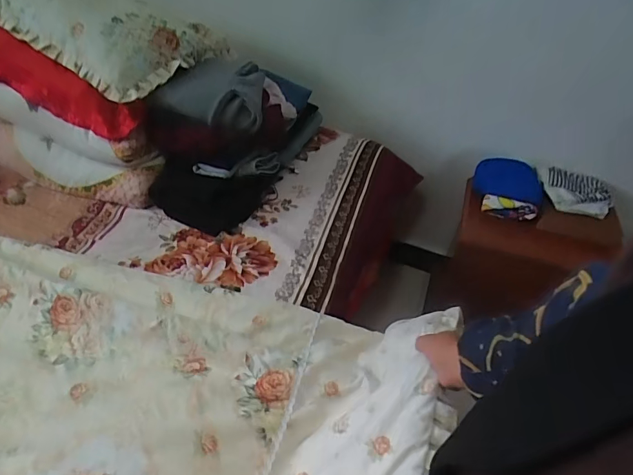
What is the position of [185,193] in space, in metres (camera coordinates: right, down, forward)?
(-0.313, -0.105, 0.994)

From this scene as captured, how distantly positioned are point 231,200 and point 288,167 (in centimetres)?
19.7

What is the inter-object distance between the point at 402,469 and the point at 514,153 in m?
1.616

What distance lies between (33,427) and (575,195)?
127.5 centimetres

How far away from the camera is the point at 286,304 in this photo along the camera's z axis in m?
0.821

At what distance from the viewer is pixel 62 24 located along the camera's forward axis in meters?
0.852

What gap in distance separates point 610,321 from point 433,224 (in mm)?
1365

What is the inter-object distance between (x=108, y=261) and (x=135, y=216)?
14.1 cm

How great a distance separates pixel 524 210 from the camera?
117.0cm

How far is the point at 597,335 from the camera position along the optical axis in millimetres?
261

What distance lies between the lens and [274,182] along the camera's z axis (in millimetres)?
1094

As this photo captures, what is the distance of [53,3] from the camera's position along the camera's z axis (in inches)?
33.54

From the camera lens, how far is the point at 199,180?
3.232 ft

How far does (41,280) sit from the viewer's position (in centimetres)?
73.9

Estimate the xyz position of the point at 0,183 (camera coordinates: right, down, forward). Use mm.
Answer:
(-779, -133, 992)

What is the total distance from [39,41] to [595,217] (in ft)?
4.574

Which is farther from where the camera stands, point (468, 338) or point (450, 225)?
point (450, 225)

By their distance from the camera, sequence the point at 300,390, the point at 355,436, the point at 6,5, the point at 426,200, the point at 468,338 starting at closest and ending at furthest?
the point at 468,338, the point at 355,436, the point at 300,390, the point at 6,5, the point at 426,200

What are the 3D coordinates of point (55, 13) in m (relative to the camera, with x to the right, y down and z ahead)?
(-0.544, -0.467, 0.847)

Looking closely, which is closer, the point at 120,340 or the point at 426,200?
the point at 120,340

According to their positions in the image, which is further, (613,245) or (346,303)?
(346,303)

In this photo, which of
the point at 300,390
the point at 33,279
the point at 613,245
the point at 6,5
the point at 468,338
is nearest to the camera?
the point at 468,338

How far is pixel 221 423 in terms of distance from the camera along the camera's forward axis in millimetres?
635
